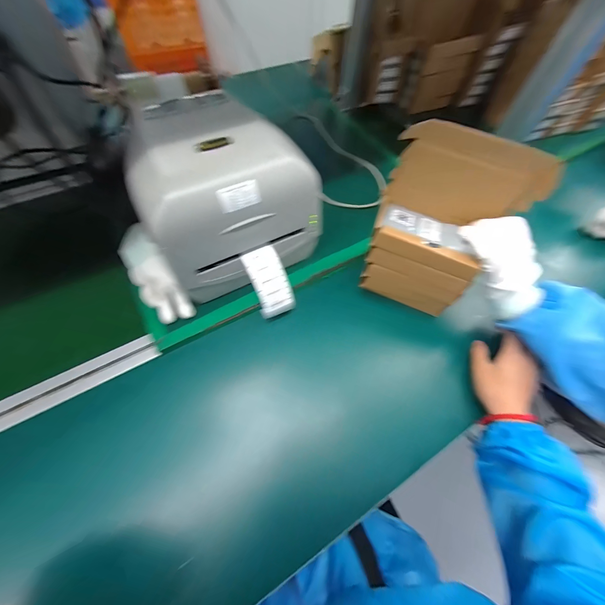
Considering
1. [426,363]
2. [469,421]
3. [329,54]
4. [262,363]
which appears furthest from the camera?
[329,54]

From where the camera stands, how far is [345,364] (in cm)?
47.3

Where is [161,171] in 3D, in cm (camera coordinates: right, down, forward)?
(-15.7, -14.6, 28.7)

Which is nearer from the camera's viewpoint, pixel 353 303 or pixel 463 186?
pixel 463 186

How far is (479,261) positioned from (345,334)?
237 mm

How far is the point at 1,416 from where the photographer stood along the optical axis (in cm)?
31.7

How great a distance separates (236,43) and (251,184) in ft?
4.99

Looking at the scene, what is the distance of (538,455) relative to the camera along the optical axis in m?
0.27

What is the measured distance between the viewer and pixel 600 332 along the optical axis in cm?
28.6

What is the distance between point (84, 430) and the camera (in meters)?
0.35

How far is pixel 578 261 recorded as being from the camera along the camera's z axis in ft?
1.69

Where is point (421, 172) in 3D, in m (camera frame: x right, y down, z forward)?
(0.142, -0.154, 0.305)

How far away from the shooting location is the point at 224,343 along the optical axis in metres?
0.42

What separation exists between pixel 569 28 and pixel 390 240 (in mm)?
354

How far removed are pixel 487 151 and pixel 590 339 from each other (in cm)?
23.7

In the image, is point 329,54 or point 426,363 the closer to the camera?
point 426,363

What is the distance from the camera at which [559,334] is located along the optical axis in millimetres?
300

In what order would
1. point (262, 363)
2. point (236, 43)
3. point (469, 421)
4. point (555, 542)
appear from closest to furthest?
point (555, 542), point (469, 421), point (262, 363), point (236, 43)

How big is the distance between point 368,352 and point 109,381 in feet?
1.30

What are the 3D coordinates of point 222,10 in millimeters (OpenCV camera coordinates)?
(-358, -1308, 1153)

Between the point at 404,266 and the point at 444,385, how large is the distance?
199 mm

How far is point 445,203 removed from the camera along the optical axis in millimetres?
331

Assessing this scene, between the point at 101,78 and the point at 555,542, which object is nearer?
the point at 555,542
